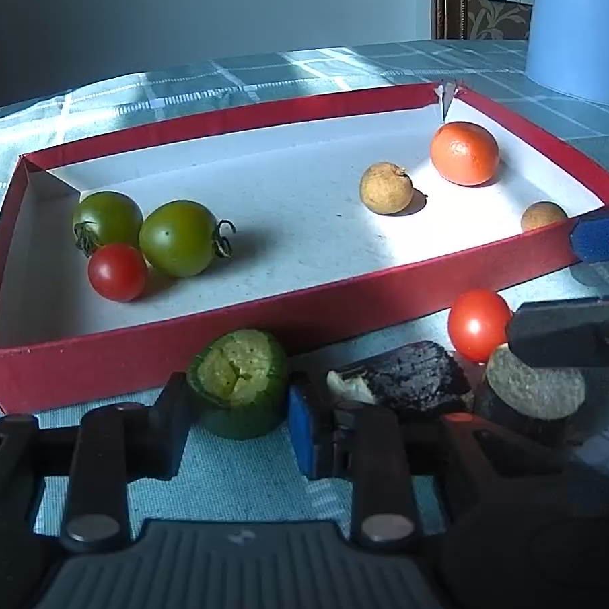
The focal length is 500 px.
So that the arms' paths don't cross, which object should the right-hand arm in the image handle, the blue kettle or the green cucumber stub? the blue kettle
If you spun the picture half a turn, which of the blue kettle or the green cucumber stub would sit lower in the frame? the blue kettle
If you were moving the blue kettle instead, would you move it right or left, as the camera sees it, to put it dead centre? left
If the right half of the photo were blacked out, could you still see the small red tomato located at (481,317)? no
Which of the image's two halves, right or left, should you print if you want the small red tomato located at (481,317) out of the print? left
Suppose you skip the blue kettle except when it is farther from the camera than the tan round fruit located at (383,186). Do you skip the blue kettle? no
